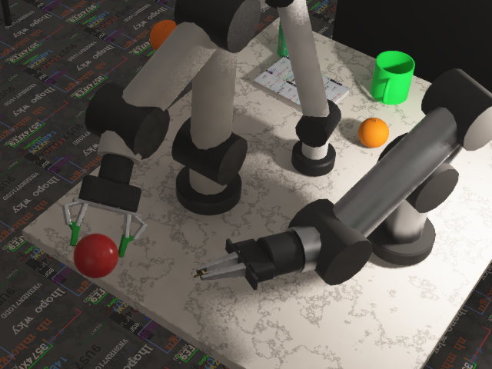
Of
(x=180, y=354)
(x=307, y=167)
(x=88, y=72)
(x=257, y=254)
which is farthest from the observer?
(x=88, y=72)

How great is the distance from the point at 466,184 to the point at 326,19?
2.005 meters

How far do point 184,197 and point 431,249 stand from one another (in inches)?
19.71

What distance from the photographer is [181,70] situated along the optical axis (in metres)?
1.510

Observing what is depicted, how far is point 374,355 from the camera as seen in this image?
5.130 feet

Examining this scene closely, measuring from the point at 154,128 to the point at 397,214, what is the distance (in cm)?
48.6

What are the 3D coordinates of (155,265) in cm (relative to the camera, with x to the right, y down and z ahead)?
(-17.3, 15.5, 168.0)

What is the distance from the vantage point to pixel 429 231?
1732mm

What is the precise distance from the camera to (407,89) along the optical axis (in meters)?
2.040

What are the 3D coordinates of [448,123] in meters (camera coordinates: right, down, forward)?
(0.351, -0.106, 1.526)

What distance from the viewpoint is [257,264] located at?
1.433 metres

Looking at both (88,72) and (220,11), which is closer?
(220,11)

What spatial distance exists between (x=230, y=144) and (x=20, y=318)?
1.218 metres

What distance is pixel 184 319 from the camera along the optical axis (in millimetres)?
1597

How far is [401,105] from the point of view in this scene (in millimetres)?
2051

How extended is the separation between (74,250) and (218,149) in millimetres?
345

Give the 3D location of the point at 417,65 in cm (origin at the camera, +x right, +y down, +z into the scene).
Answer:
(49.9, -34.5, 255.7)

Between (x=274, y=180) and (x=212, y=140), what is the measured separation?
240mm

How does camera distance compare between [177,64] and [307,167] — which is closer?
[177,64]

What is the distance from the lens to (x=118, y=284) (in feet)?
5.393

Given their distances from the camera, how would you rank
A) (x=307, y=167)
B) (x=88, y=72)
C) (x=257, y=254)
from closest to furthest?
(x=257, y=254) → (x=307, y=167) → (x=88, y=72)

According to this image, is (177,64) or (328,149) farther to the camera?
(328,149)

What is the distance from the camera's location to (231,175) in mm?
1740
